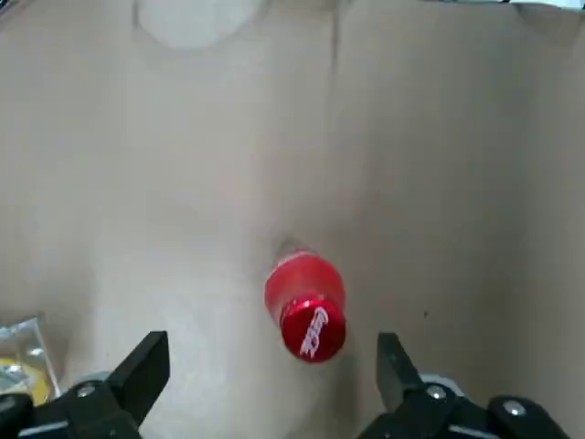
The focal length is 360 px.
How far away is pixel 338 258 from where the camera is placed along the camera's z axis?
33.3 centimetres

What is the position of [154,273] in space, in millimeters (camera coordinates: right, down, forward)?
(-130, 45, 329)

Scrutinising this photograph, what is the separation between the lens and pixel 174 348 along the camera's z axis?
329mm

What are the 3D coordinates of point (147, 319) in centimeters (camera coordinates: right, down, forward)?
(-13.7, 8.9, 32.9)

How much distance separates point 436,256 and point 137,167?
0.962 feet

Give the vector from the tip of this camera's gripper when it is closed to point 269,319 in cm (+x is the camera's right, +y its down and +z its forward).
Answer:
(-1.5, 3.8, 17.5)

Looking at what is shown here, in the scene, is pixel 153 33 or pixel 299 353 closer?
pixel 299 353

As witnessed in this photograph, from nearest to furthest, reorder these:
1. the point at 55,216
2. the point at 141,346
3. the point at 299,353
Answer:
the point at 141,346 → the point at 299,353 → the point at 55,216

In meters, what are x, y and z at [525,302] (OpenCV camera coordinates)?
(0.222, 0.074, 0.337)

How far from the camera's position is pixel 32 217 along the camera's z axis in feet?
1.073

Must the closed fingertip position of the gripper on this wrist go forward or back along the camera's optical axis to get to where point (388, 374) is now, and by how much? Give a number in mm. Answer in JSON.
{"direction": "back", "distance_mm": 37}

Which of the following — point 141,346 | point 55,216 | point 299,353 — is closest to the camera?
point 141,346

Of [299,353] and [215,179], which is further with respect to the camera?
[215,179]

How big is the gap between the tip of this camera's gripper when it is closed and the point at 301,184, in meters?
0.199

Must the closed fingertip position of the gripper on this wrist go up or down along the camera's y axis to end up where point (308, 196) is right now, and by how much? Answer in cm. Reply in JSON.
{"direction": "up", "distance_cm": 7.7}

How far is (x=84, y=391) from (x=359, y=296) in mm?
267

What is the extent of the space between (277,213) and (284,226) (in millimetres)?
14

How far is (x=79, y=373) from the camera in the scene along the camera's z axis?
0.327m

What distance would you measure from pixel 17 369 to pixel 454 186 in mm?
430

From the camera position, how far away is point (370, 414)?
333mm

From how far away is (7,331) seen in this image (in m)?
0.323

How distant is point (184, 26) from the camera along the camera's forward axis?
1.089ft

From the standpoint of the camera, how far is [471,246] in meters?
0.336

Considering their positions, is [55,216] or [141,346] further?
[55,216]

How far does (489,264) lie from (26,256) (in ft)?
1.431

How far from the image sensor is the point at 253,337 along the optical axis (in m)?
0.331

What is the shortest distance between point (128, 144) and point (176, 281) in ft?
0.446
